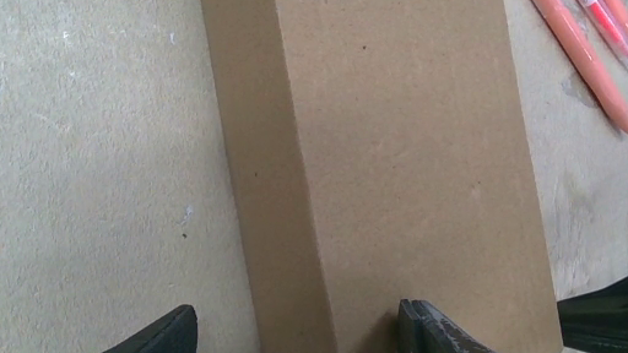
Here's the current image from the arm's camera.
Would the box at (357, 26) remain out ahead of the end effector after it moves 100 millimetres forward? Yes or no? No.
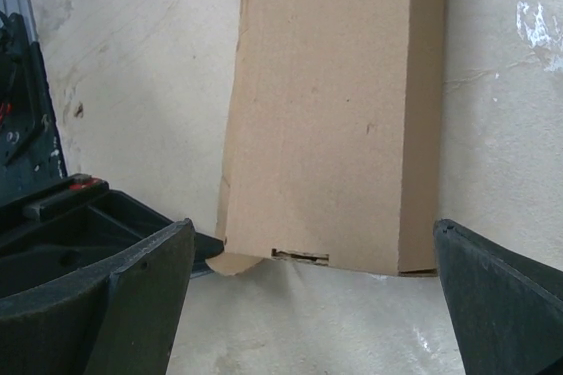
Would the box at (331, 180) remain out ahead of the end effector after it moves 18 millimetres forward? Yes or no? Yes.
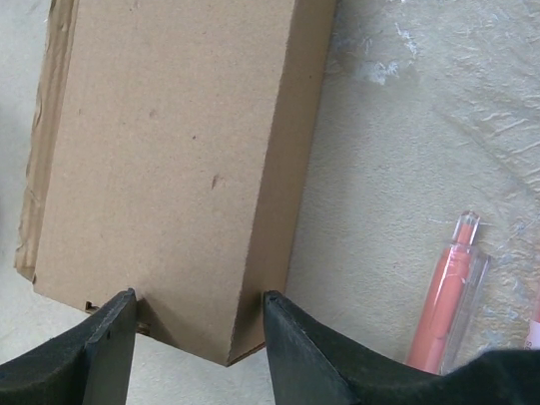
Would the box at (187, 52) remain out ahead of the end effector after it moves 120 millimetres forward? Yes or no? No.
